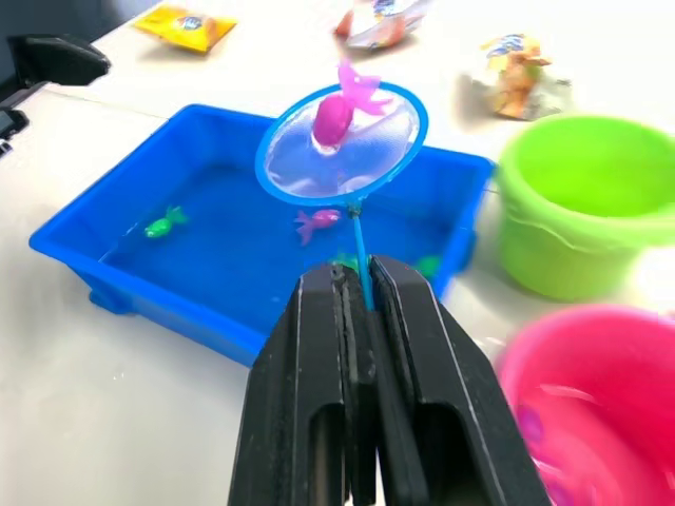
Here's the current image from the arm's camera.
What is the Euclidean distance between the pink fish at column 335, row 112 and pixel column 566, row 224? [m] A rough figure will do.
~0.14 m.
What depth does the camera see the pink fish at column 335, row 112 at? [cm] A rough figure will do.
~18 cm.
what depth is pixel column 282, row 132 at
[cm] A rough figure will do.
~19 cm.
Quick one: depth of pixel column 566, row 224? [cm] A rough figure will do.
~22 cm.
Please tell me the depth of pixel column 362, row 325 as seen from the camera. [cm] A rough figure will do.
~7 cm.
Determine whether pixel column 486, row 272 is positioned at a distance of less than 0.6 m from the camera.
Yes.
